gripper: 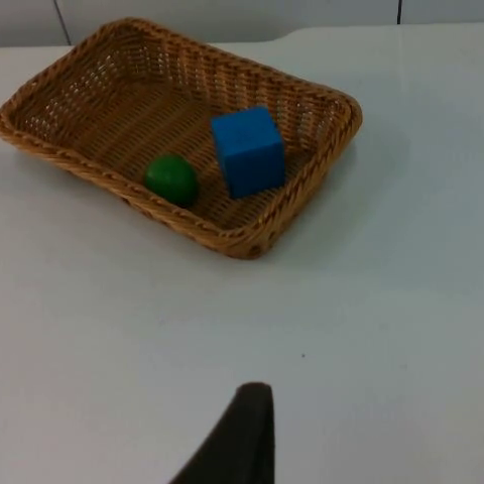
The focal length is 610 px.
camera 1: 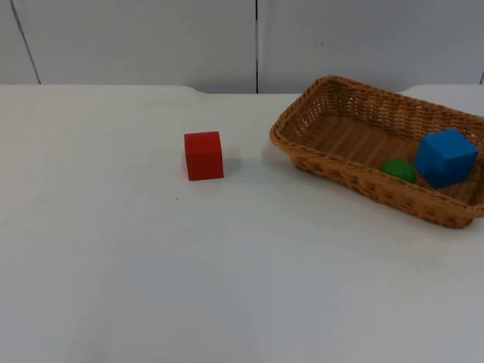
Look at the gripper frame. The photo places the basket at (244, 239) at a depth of 44.1 cm.
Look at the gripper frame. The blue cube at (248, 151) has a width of 5.6 cm.
